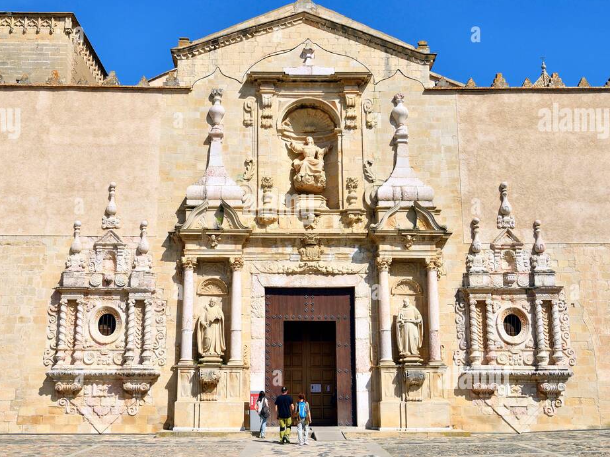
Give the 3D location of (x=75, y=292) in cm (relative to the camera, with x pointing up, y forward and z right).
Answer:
(-141, 1574, -504)

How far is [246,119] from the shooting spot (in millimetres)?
17322

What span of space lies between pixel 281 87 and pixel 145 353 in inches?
276

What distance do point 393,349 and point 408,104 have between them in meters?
5.84

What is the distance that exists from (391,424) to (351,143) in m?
6.49

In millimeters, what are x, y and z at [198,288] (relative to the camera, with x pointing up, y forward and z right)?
(-1338, 16173, -2382)

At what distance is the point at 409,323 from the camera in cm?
1562

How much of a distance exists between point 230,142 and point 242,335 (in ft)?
15.1

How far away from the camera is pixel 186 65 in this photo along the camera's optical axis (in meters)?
17.5

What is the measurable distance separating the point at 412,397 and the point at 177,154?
763 cm

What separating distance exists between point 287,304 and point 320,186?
9.39 feet

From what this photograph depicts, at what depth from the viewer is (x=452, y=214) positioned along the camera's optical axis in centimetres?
1688

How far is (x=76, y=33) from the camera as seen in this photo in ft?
69.3

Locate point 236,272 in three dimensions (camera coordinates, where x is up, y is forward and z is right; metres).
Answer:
(-0.97, 15.98, -1.52)

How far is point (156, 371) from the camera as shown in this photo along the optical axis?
15.5m

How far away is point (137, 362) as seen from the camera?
15.5 m

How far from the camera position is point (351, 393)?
52.0 ft

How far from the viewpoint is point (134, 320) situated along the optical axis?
15724mm
